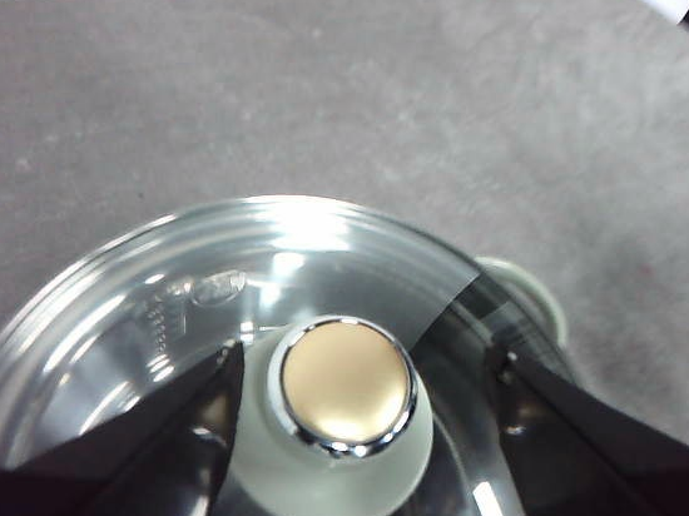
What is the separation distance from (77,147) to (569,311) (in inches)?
16.32

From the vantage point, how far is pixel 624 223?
53.1cm

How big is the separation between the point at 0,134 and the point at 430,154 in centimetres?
35.9

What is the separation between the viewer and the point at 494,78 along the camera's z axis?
638 mm

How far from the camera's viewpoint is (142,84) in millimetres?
516

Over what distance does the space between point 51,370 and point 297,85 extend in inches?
16.07

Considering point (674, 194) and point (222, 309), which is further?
point (674, 194)

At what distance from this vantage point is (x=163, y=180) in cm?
45.4

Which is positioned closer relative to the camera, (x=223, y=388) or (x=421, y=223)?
(x=223, y=388)

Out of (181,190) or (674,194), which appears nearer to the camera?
(181,190)

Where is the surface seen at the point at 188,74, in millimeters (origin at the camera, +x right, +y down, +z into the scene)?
(-146, -172, 537)

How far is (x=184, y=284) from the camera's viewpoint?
0.834ft

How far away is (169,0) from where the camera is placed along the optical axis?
603mm

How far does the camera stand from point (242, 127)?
50.9 cm

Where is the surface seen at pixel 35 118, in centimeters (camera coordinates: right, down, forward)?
(-24.9, -11.3, 46.8)

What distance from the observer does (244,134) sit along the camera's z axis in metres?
0.504

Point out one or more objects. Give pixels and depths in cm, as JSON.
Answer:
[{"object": "knob", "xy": [346, 383], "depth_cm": 16.8}]

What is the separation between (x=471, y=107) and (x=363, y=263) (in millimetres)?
375
